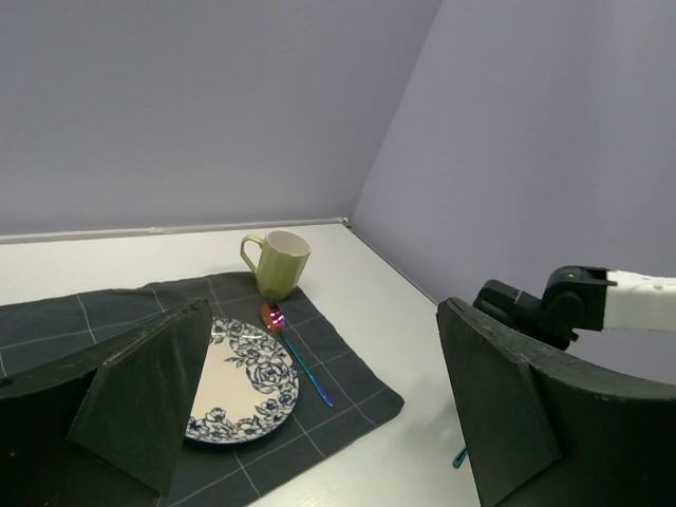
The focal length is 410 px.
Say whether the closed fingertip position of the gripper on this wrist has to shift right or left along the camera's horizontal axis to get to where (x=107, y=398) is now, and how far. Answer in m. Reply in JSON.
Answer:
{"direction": "left", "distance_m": 0.043}

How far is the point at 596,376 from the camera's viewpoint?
3.01 inches

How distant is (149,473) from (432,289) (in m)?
0.96

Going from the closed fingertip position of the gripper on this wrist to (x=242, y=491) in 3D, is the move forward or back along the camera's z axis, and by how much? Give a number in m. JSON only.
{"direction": "forward", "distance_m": 0.302}

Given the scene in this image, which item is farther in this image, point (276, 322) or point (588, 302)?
point (276, 322)

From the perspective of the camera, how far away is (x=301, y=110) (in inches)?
34.07

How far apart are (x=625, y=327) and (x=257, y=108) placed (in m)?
0.70

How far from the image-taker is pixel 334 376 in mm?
645

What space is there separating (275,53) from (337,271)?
1.481ft

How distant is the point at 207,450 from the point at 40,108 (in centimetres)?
53.0

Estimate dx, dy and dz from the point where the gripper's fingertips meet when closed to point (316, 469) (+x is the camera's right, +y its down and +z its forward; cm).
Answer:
(-2.5, 24.3, 35.8)

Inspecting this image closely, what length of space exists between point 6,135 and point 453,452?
79.2cm

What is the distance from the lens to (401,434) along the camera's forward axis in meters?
0.60

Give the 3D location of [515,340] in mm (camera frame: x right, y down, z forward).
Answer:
(43, 20, 100)

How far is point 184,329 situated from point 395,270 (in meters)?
0.91

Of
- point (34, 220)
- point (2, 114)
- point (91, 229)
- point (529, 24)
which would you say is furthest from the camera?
point (529, 24)

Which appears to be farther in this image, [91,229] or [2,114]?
[91,229]

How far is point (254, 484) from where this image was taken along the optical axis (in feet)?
1.52

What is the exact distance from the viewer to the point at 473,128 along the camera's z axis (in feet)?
2.96

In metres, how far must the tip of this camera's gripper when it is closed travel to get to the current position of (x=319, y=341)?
0.56

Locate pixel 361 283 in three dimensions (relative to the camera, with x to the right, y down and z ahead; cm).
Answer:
(4.5, 5.2, 90.9)

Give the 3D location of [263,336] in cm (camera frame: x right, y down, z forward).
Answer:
(-12.0, 11.8, 63.7)

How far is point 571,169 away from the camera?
77.2 centimetres

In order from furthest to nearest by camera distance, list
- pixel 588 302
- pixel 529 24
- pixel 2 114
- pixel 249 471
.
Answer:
pixel 529 24
pixel 2 114
pixel 249 471
pixel 588 302

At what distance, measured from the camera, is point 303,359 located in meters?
0.65

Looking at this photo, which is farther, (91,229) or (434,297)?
(434,297)

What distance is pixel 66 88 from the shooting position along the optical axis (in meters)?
0.59
